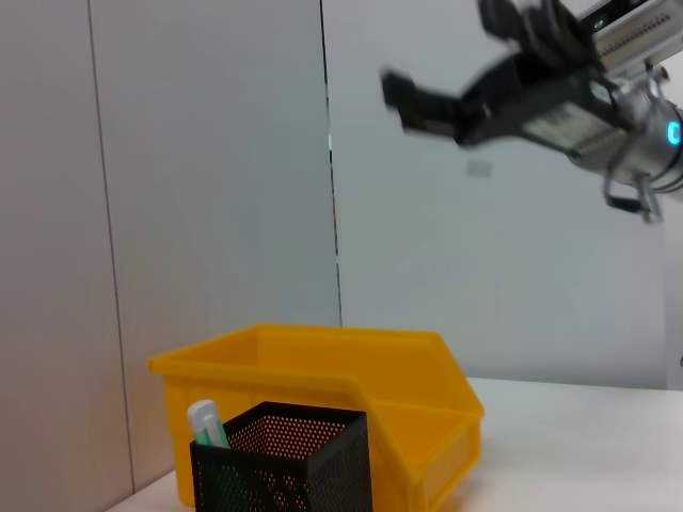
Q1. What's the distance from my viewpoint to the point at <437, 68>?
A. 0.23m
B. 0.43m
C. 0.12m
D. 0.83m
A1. D

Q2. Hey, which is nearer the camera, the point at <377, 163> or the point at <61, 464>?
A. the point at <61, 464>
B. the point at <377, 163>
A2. A

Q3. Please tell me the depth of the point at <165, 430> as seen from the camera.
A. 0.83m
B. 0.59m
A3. B

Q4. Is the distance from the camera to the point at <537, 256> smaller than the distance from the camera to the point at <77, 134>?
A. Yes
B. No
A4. B

